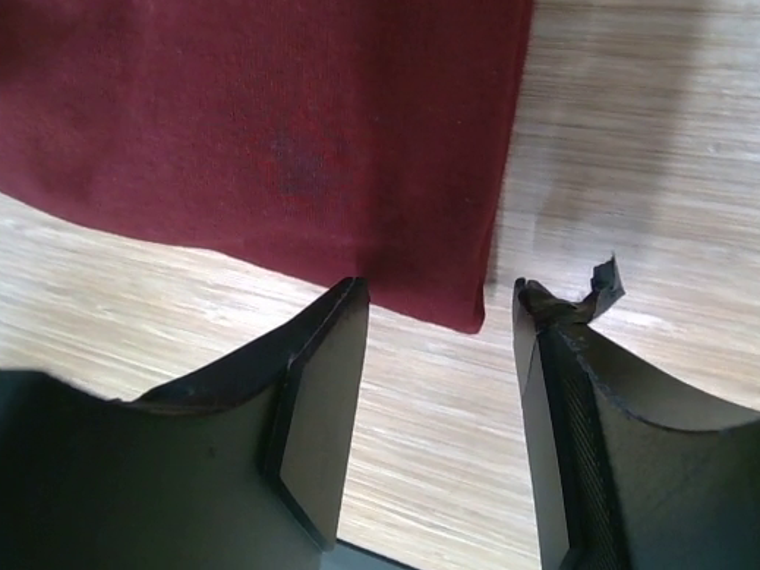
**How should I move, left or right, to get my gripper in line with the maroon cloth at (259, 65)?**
Left

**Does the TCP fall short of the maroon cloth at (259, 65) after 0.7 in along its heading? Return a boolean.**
True

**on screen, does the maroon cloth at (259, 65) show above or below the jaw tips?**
Above

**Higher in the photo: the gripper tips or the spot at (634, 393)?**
The gripper tips

